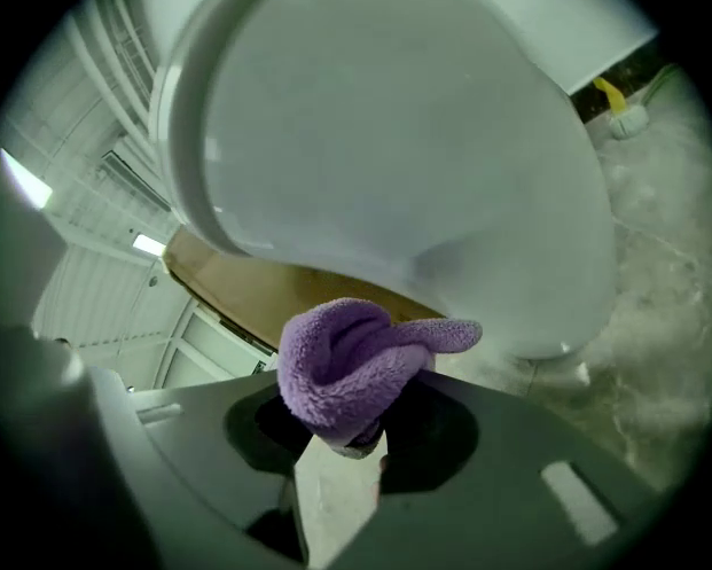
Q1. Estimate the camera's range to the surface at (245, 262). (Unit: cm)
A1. The surface at (245, 262) sits about 29.9 cm away.

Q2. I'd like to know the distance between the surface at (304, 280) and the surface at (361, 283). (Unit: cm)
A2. Estimated: 11.2 cm.

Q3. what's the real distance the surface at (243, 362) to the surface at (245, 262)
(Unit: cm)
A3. Just about 417.3 cm.

